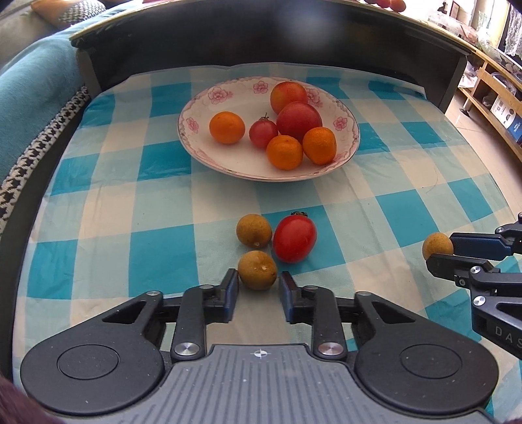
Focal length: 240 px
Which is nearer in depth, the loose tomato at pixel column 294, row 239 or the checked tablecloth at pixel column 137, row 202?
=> the loose tomato
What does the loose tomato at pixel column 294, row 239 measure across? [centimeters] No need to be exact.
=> 4 centimeters
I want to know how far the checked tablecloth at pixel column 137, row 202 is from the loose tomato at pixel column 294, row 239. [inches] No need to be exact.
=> 6 inches
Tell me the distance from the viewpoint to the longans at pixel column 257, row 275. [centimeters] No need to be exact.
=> 15 centimeters
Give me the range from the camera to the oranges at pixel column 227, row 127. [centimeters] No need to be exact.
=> 22 centimeters
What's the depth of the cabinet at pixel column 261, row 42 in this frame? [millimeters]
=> 264 millimeters
